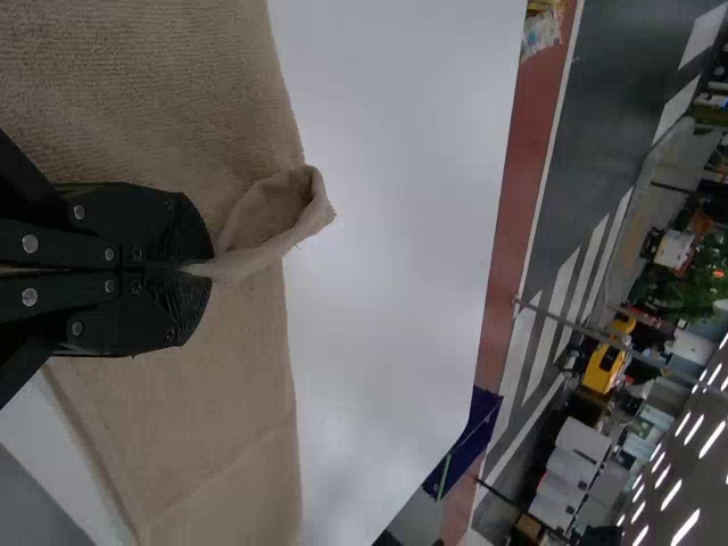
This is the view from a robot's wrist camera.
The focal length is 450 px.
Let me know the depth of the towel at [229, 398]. about 36.0cm
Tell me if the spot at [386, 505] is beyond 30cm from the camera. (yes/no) yes
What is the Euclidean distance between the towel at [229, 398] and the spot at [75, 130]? about 22.6cm
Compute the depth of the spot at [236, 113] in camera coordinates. about 28.2cm
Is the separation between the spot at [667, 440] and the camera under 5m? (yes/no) no
